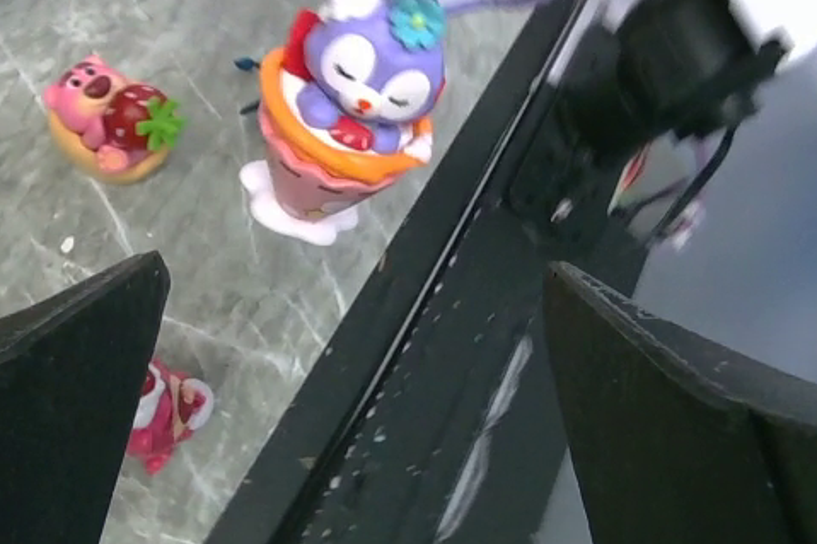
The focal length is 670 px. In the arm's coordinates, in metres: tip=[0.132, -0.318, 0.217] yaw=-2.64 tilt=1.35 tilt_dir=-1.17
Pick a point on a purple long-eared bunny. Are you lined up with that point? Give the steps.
Purple long-eared bunny: at (372, 50)
Spot straight below the gripper: (206, 393)
Gap right in the image: about -0.001 m
Gap up in the image: about 0.053 m
Image right, in the arm's axes = (cos(yaw), sin(yaw)) = (cos(-2.64), sin(-2.64)) = (-0.877, -0.481)
Image up, in the arm's axes = (-sin(yaw), cos(yaw)) = (0.481, -0.877)
Move = gap right * image right + gap up * image up = -0.001 * (-0.877, -0.481) + 0.053 * (0.481, -0.877) = (0.026, -0.046) m
Goal = tip + move = (0.132, -0.318) + (0.026, -0.046) = (0.158, -0.364) m
Length of the move = sqrt(0.026^2 + (-0.046)^2) = 0.053 m
Lined up (within 0.02 m)? 0.053 >= 0.02, so no
